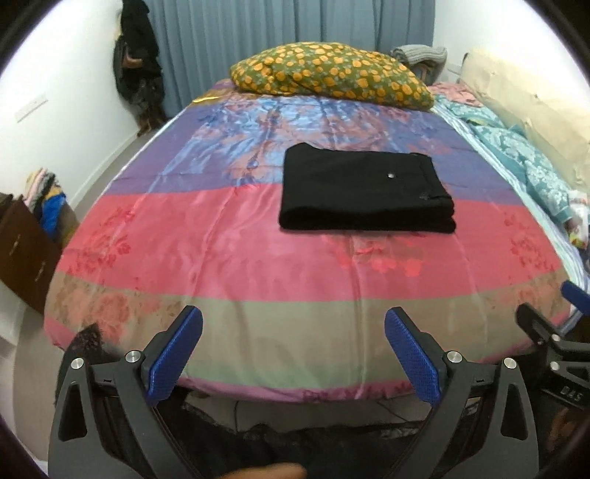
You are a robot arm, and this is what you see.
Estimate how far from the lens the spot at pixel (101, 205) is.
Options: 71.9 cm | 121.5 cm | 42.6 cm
42.6 cm
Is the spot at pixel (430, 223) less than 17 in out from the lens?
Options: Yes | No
Yes
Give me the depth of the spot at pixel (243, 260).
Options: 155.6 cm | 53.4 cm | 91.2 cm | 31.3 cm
31.3 cm
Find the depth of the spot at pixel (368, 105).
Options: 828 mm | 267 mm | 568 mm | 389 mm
828 mm
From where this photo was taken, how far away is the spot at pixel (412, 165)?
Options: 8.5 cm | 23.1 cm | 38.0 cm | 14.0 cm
38.0 cm
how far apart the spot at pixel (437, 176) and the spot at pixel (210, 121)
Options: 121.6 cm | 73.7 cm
73.7 cm
